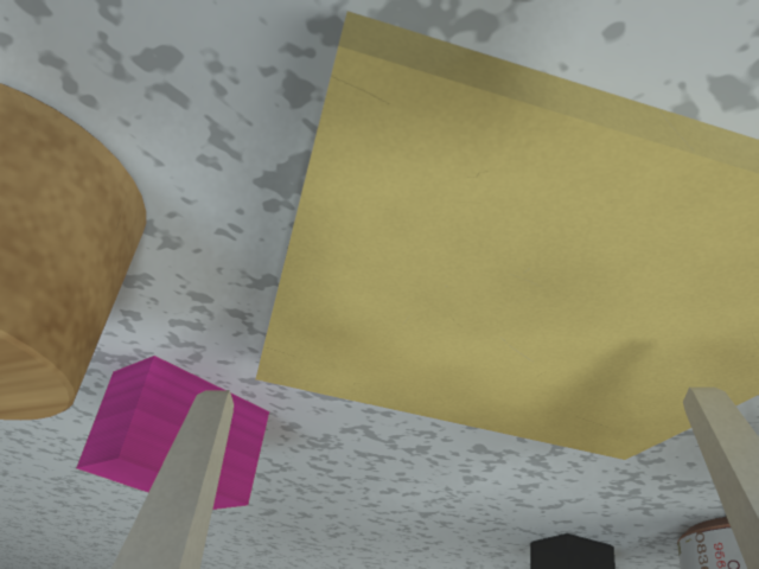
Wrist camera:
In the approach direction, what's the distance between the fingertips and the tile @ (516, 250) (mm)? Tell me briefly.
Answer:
The tile @ (516, 250) is 16 mm ahead.
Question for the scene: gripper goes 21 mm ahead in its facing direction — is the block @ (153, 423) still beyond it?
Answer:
yes
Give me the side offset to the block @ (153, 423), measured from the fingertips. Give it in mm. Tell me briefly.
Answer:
Just about 75 mm left.
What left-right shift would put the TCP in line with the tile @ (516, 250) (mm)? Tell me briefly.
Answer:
That's 10 mm right.
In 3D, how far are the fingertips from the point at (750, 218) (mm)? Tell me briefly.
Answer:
About 53 mm from the point at (750, 218).
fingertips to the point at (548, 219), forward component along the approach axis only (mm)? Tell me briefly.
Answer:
13 mm forward.
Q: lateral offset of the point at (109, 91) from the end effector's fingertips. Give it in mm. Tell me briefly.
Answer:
56 mm left or so.
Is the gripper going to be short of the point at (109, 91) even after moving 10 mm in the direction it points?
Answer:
yes
